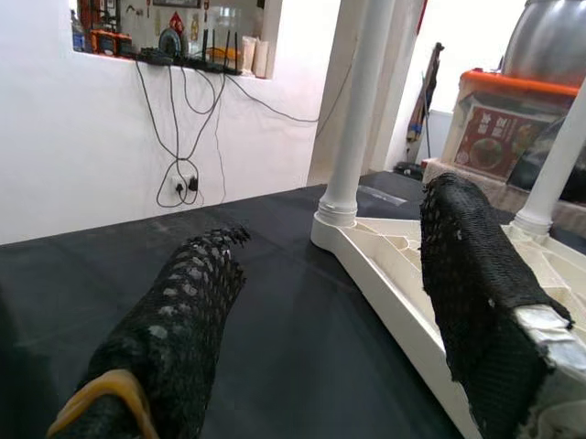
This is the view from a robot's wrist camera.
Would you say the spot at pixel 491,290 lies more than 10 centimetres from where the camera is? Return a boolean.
False
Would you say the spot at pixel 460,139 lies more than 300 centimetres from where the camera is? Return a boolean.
False
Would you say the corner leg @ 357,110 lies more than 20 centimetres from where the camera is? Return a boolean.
True
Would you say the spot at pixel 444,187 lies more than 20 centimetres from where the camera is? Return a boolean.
False
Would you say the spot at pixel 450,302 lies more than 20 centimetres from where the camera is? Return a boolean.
False
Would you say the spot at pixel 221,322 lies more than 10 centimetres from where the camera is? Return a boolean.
False
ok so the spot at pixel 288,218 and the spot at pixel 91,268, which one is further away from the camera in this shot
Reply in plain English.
It would be the spot at pixel 288,218.
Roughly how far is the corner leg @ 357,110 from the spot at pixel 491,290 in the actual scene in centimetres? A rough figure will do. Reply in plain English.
Somewhere around 34 centimetres.
